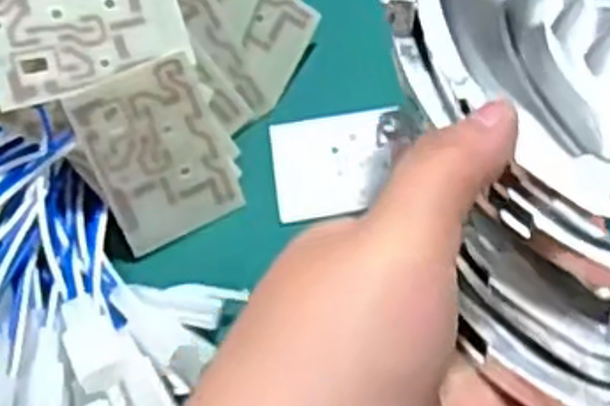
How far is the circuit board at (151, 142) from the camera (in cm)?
31.7
